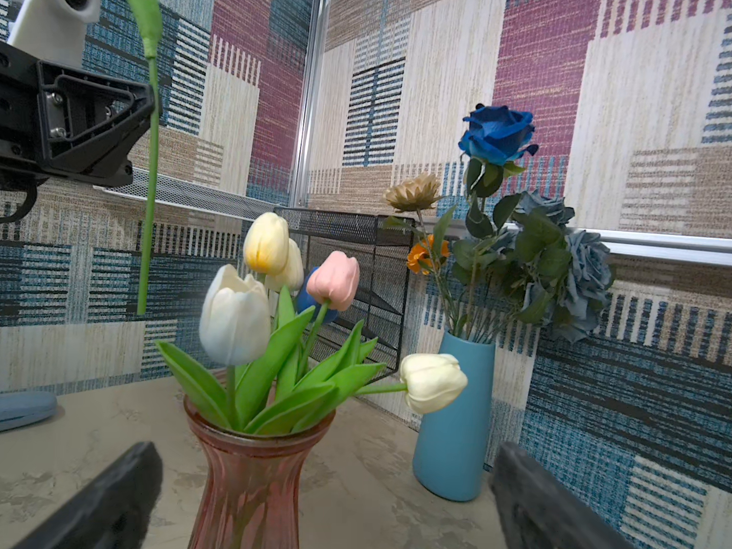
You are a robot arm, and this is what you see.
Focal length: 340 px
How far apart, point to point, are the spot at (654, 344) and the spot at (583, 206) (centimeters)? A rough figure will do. 21
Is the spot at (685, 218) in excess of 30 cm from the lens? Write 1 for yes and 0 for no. 1
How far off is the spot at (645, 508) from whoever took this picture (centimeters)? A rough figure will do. 53
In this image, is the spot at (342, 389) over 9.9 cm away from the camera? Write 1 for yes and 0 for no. 1
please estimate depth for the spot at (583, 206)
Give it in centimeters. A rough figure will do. 58
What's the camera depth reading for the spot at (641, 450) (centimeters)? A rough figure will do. 54
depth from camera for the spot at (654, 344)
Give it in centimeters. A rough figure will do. 53
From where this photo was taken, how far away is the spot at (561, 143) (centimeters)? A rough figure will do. 59
